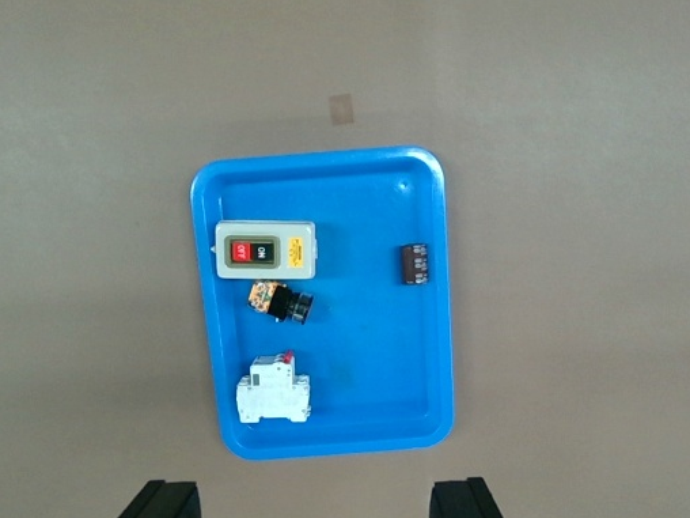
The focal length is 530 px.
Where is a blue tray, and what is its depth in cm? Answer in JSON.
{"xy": [370, 347], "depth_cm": 60.9}
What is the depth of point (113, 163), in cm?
56.5
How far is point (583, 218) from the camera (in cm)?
58.4
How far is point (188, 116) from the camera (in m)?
0.56
